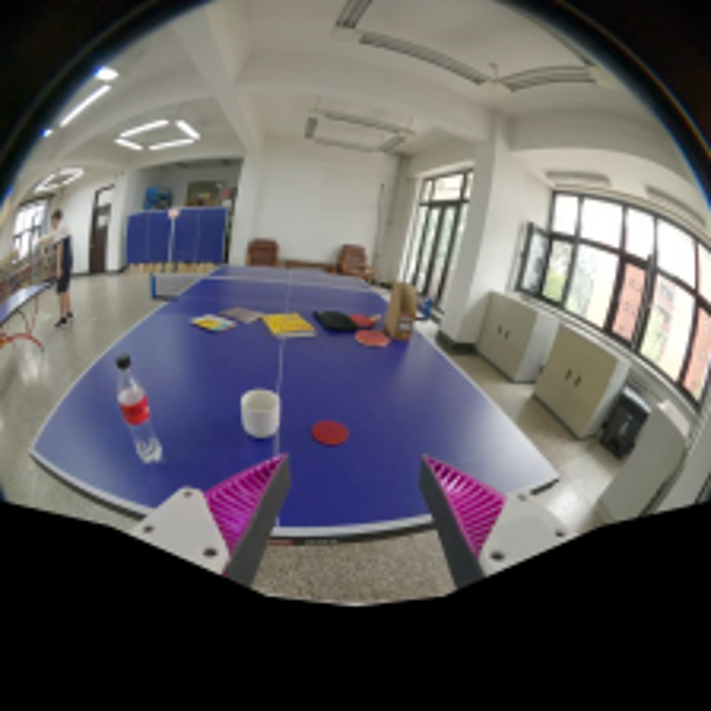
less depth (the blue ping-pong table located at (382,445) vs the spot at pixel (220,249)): the blue ping-pong table located at (382,445)
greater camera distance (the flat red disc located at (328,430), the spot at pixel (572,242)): the spot at pixel (572,242)
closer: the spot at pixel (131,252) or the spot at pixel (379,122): the spot at pixel (379,122)
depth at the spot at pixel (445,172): 4.61m
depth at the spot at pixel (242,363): 0.91m
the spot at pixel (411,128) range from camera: 3.85m
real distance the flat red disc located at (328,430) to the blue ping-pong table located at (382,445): 0.14m
